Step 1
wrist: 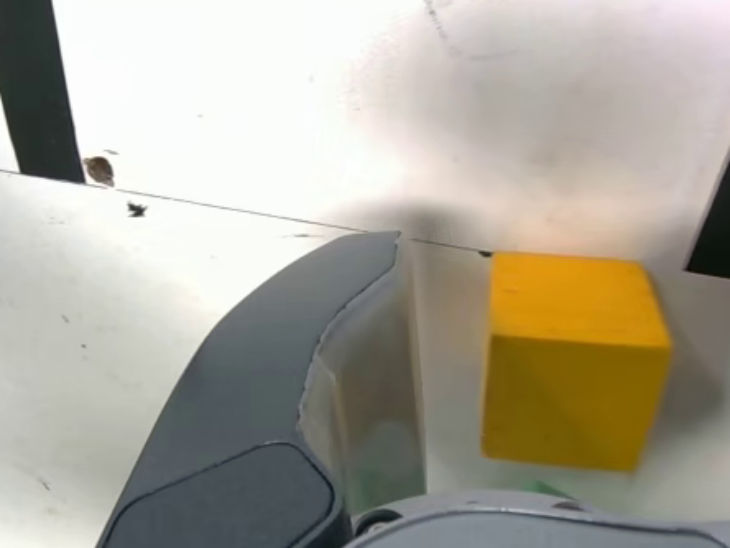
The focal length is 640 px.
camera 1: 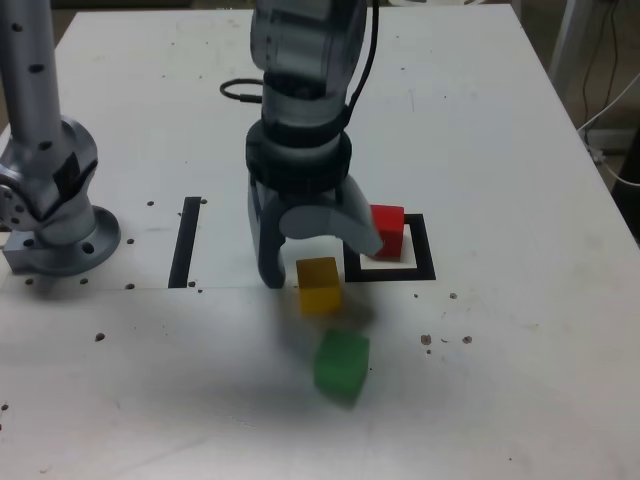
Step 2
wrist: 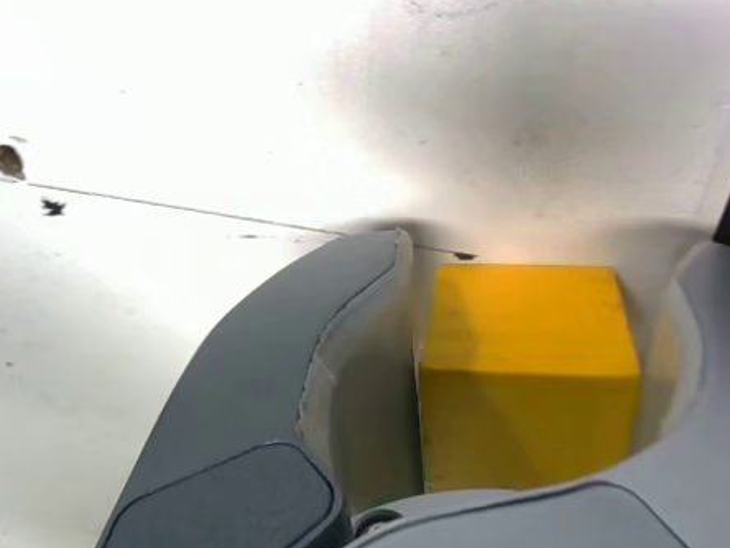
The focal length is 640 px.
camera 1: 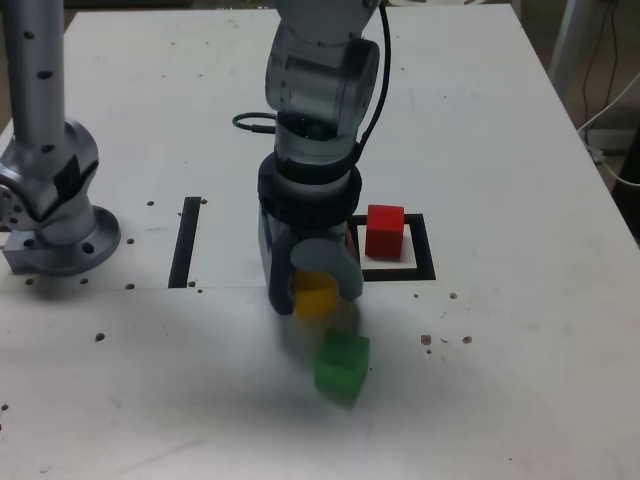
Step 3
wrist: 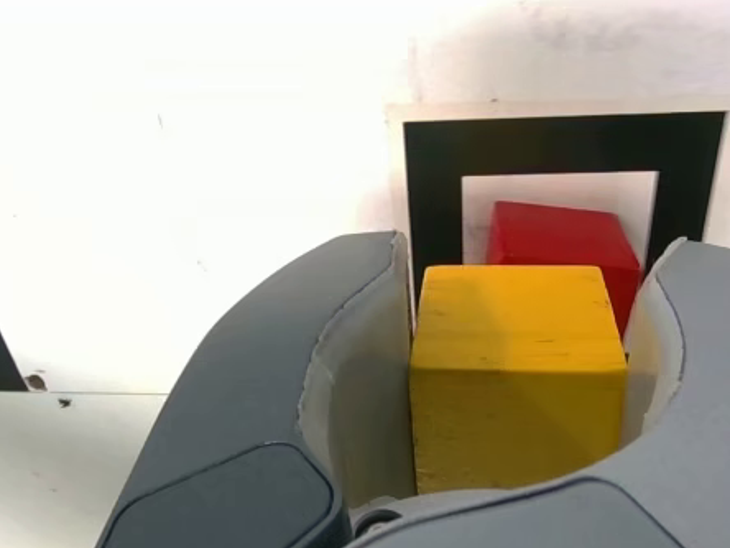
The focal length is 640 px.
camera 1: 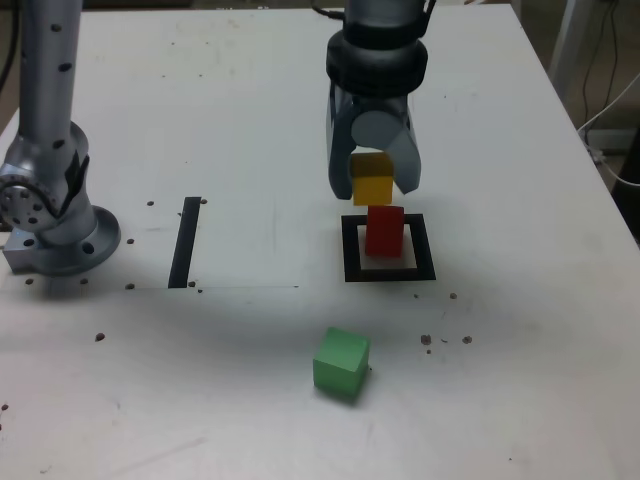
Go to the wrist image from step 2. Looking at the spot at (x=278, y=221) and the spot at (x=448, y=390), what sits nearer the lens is the spot at (x=448, y=390).
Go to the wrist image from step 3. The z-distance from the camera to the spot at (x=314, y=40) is 19.5 cm.
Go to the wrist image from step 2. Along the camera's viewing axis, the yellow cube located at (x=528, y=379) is 11.5 cm out.
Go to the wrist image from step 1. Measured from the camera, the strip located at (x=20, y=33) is 17.0 cm away.
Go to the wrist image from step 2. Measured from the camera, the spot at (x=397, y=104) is 13.4 cm away.
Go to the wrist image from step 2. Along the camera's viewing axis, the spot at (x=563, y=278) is 14.0 cm out.
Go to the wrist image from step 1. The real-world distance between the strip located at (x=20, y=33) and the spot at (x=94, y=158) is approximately 3.5 cm.
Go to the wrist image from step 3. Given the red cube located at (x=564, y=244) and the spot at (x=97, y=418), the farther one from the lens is the spot at (x=97, y=418).
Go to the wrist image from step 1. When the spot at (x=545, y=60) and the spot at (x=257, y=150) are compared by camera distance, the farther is the spot at (x=257, y=150).
